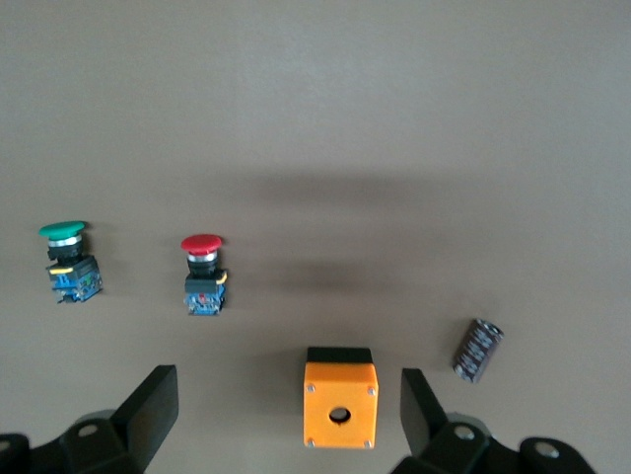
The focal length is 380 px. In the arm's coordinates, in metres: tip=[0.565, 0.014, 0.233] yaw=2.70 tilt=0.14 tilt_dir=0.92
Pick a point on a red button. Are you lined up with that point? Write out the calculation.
Red button: at (202, 244)
Going straight down, the gripper lands at: (311, 239)
Gap right in the image ≈ -0.106 m
Gap up in the image ≈ 0.002 m
Image right, in the arm's axes = (cos(yaw), sin(yaw)) = (cos(2.70), sin(2.70)) = (-0.904, 0.427)
Image up, in the arm's axes = (-sin(yaw), cos(yaw)) = (-0.427, -0.904)
Move = gap right * image right + gap up * image up = -0.106 * (-0.904, 0.427) + 0.002 * (-0.427, -0.904) = (0.095, -0.047) m
New position = tip + move = (0.565, 0.014) + (0.095, -0.047) = (0.660, -0.033) m
Length of the move = sqrt(0.095^2 + (-0.047)^2) = 0.106 m
Lined up (within 0.02 m)? 0.106 >= 0.02, so no
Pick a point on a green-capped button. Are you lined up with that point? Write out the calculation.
Green-capped button: at (60, 231)
Going straight down, the gripper lands at: (311, 239)
Gap right in the image ≈ -0.242 m
Gap up in the image ≈ 0.017 m
Image right, in the arm's axes = (cos(yaw), sin(yaw)) = (cos(2.70), sin(2.70)) = (-0.904, 0.427)
Image up, in the arm's axes = (-sin(yaw), cos(yaw)) = (-0.427, -0.904)
Move = gap right * image right + gap up * image up = -0.242 * (-0.904, 0.427) + 0.017 * (-0.427, -0.904) = (0.212, -0.119) m
New position = tip + move = (0.565, 0.014) + (0.212, -0.119) = (0.777, -0.105) m
Length of the move = sqrt(0.212^2 + (-0.119)^2) = 0.243 m
Lined up (within 0.02 m)? 0.243 >= 0.02, so no
